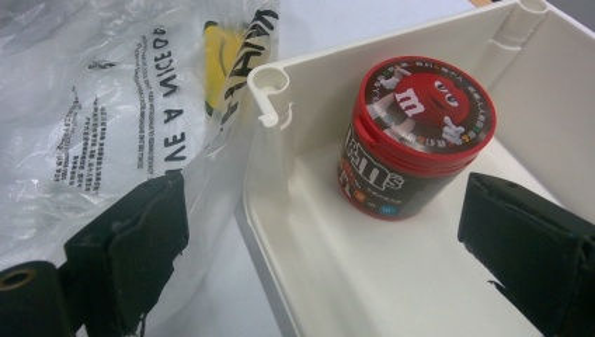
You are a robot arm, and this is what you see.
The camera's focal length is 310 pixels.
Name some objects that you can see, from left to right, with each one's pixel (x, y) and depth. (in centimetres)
1. clear plastic bag: [100, 100]; 22.2 cm
2. white plastic bin: [326, 267]; 17.3 cm

